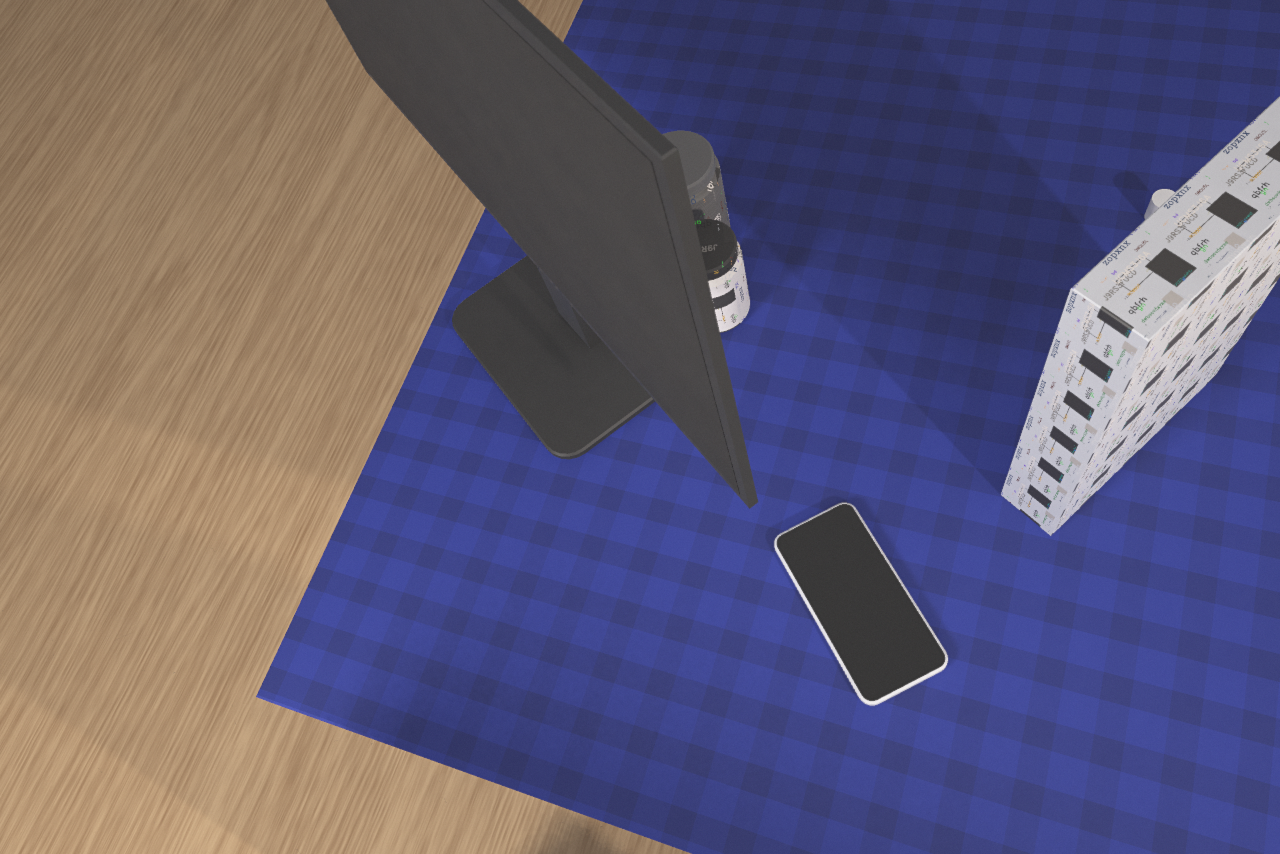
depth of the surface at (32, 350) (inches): 82.4
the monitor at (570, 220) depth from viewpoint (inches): 23.9
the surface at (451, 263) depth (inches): 78.1
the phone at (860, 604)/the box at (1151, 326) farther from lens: phone
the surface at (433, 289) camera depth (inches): 77.3
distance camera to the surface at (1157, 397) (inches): 27.5
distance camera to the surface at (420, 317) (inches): 76.4
